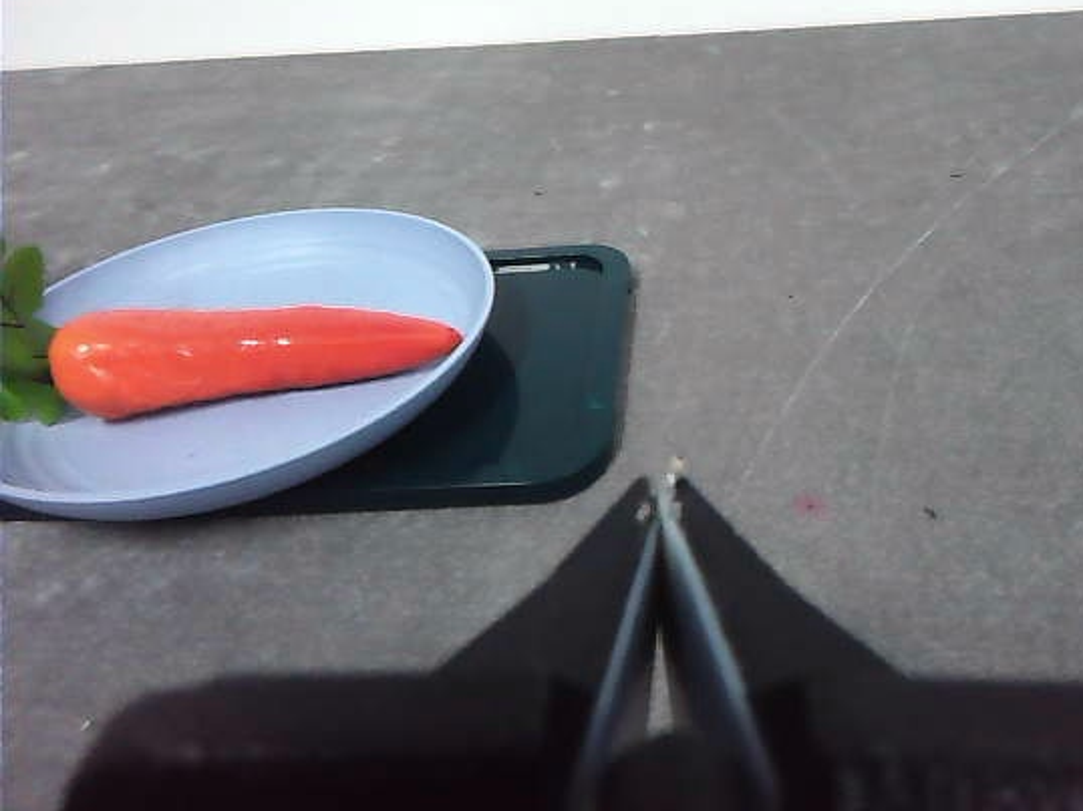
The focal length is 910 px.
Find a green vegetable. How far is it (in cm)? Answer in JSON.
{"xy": [29, 397], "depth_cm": 32.8}
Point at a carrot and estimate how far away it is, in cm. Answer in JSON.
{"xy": [123, 363], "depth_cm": 31.9}
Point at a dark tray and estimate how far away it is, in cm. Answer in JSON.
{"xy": [520, 429], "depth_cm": 32.5}
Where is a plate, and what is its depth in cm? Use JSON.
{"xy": [222, 453], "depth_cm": 32.1}
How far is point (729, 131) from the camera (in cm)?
55.4
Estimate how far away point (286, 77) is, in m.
0.710
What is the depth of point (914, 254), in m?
0.415
